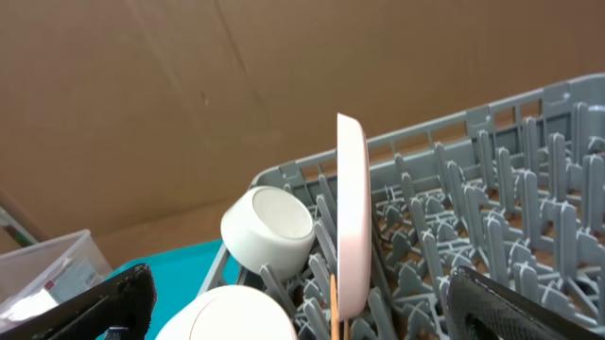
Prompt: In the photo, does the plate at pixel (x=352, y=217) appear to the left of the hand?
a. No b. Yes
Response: a

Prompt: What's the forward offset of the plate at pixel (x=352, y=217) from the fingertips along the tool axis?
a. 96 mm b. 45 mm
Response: a

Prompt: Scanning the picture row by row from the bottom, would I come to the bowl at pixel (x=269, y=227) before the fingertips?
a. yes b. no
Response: b

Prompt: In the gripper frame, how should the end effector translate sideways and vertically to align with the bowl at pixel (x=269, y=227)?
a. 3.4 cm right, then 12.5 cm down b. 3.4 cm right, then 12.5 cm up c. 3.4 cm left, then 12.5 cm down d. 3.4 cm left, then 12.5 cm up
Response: c

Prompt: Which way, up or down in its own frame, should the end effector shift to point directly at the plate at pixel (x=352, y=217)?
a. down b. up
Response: a

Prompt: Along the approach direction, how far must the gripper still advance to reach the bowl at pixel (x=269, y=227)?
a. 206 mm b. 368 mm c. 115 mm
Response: a

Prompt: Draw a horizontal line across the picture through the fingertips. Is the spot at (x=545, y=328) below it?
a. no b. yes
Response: b

